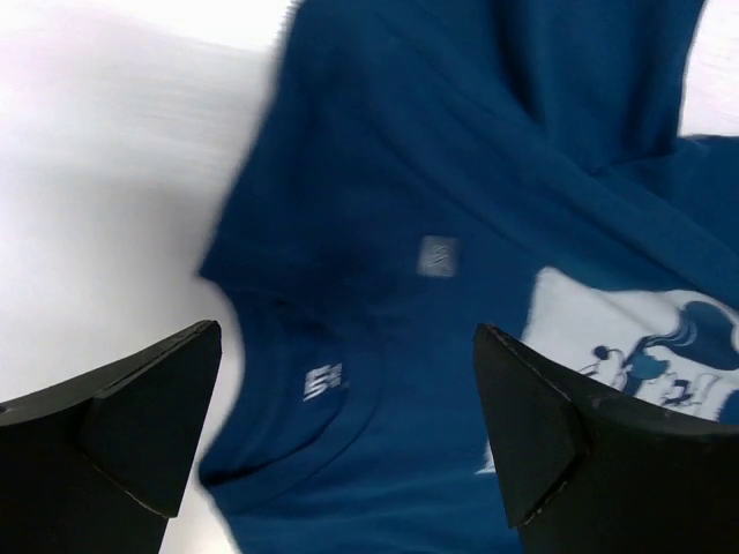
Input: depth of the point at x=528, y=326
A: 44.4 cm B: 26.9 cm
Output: B
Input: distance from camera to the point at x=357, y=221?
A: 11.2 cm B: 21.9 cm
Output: B
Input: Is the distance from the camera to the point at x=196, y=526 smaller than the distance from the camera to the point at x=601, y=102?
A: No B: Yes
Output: A
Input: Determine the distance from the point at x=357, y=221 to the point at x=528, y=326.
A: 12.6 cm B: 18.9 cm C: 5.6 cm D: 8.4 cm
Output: A
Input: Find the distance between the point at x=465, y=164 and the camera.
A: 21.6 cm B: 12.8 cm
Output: A
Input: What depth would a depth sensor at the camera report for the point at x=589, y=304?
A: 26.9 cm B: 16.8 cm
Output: A
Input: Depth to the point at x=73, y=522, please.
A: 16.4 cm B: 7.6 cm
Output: B
